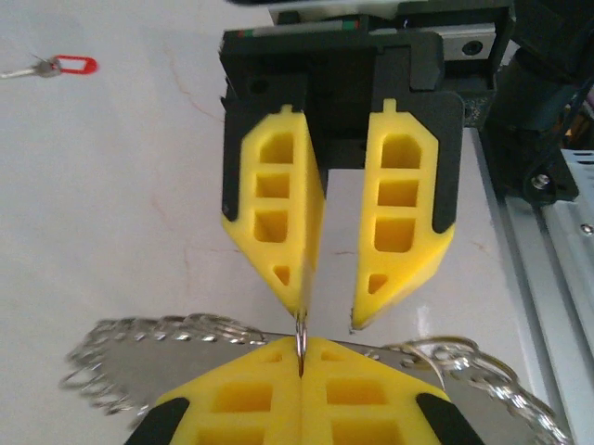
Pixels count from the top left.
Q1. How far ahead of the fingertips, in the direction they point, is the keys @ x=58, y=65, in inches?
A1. 12.8 inches

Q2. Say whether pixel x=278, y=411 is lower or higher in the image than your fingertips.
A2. Lower

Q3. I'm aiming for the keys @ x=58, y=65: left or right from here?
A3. Left

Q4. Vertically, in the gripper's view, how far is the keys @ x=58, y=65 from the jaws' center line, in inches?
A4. Up by 2.2 inches

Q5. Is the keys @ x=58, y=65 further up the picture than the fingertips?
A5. Yes

